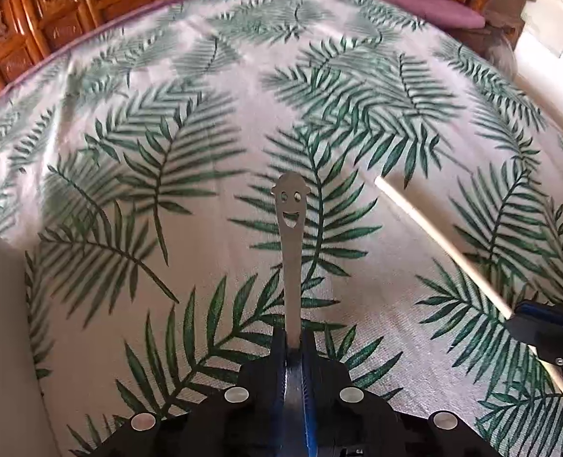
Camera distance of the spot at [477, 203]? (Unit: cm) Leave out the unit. 16.8
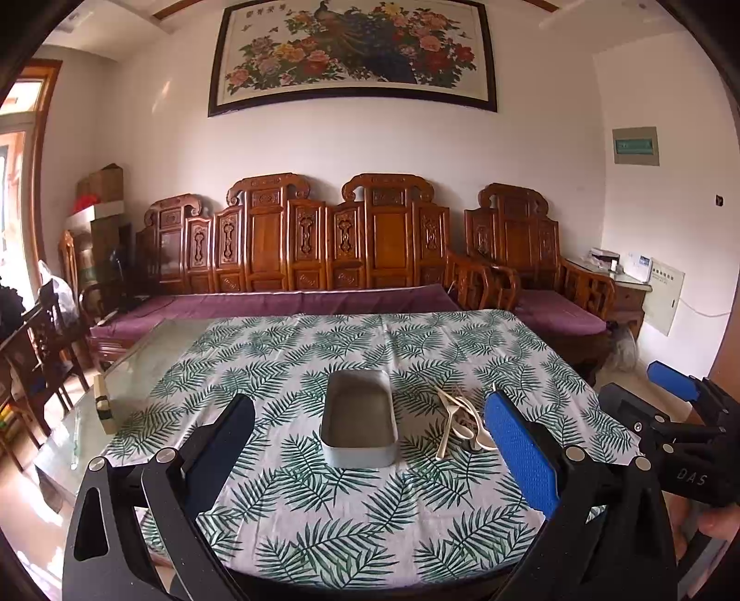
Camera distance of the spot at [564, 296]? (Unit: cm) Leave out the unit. 152.6
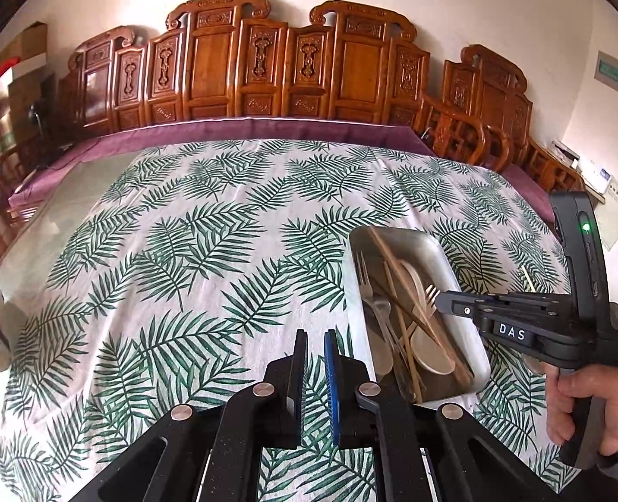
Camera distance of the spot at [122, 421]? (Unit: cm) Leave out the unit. 16.9
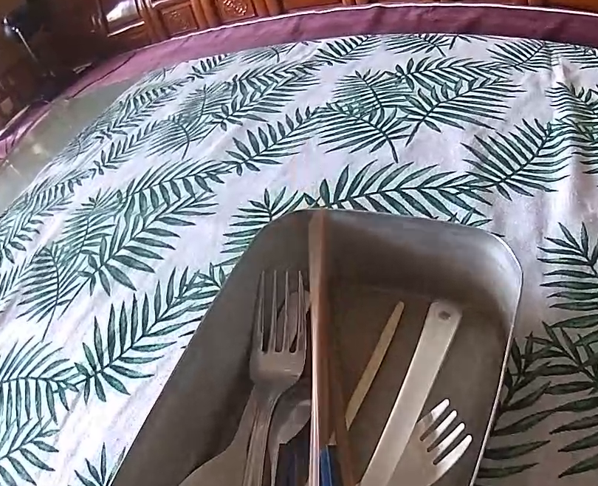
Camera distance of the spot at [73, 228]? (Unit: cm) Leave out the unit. 40.2
